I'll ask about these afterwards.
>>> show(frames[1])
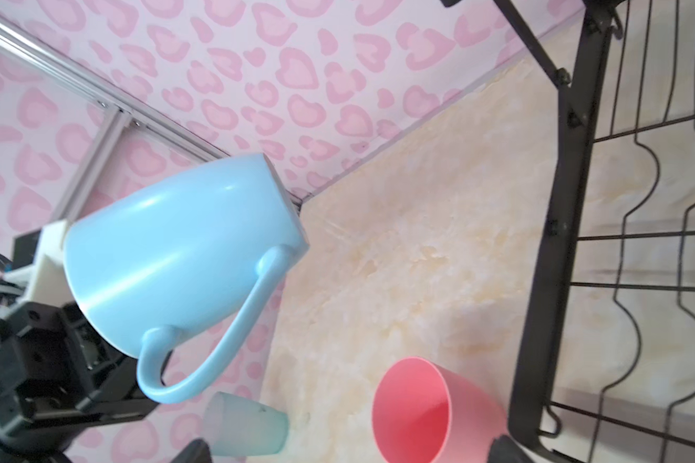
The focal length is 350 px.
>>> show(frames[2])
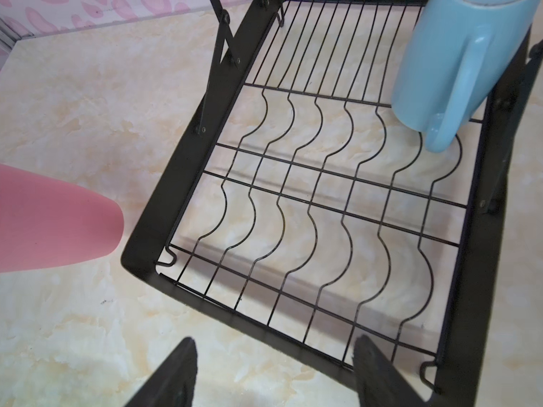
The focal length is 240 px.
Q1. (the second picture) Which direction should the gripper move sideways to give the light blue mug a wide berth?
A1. left

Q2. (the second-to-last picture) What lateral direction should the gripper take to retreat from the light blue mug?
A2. right

